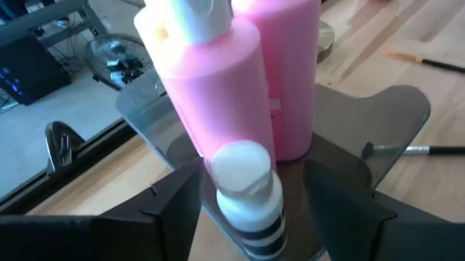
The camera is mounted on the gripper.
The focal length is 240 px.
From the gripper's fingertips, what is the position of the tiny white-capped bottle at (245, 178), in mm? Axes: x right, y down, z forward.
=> -5, -1, -17
